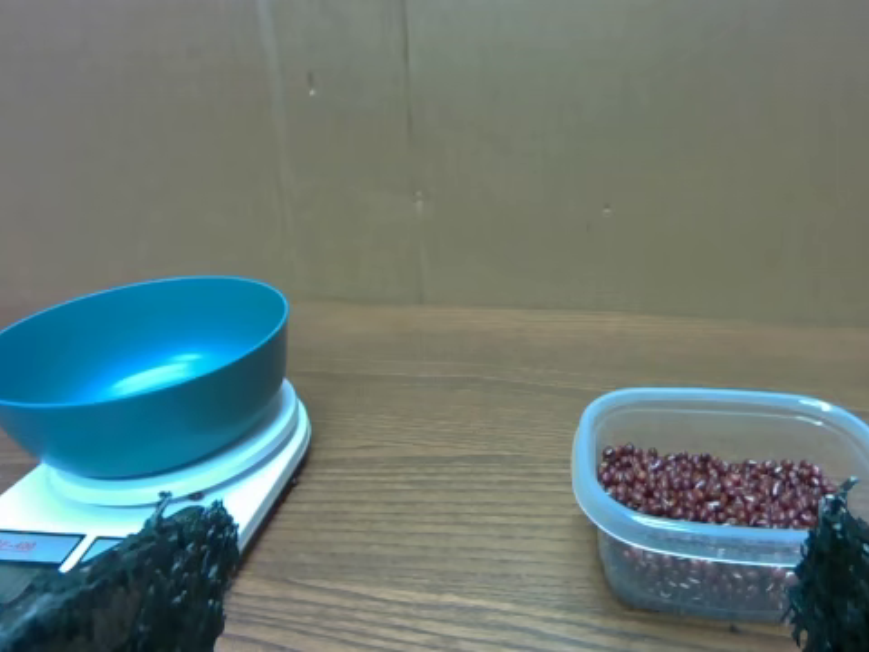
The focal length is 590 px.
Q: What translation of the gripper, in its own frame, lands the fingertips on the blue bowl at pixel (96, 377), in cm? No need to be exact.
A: 29 centimetres left; 13 centimetres down; 27 centimetres forward
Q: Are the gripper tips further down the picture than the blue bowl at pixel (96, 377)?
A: yes
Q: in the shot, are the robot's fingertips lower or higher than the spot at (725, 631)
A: higher
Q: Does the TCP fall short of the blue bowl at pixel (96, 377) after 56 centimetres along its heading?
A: no
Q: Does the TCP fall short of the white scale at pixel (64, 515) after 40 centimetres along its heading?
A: no
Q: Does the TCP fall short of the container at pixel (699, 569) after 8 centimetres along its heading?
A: yes
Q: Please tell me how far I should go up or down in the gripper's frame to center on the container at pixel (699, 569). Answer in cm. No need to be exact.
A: 14 centimetres down
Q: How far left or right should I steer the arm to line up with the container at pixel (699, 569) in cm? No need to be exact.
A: 8 centimetres right
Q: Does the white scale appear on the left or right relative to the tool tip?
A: left
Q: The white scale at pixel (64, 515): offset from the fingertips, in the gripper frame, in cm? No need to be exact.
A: 25 centimetres left; 16 centimetres down; 17 centimetres forward
